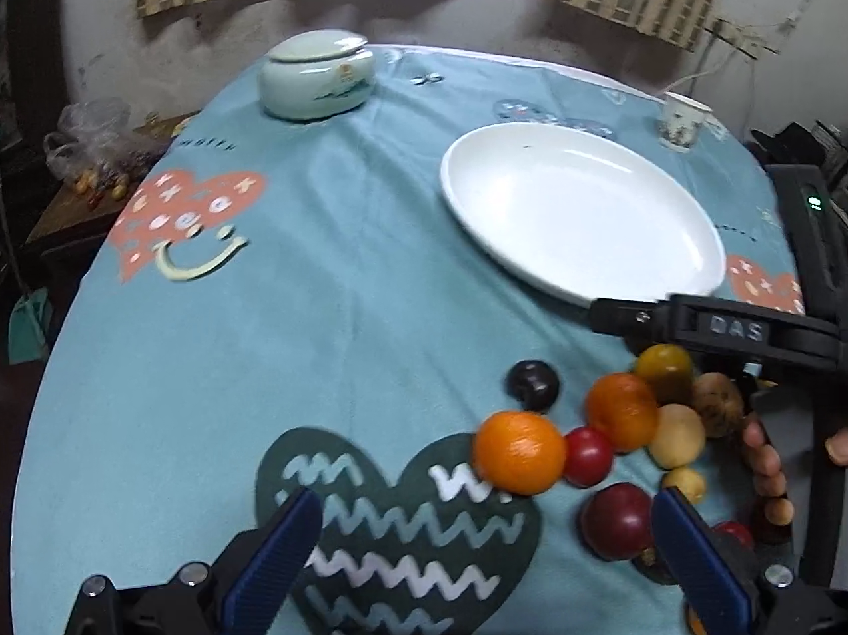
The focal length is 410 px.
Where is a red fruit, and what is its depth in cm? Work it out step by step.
Location: (590, 453)
Edge pixels: (587, 487), (590, 427)
Size in the image = sqrt((590 - 587)**2 + (487 - 427)**2) = 60 px
Actual size ~ 3.1 cm
Distance = focal length * actual size / size in the image = 410 * 3.1 / 60 = 21.2 cm
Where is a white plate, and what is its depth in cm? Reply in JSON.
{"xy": [564, 206], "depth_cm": 31.8}
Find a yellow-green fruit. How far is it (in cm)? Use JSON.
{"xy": [679, 441], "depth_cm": 21.1}
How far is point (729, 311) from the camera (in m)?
0.141
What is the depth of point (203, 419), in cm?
18.4
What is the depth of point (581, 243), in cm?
29.8
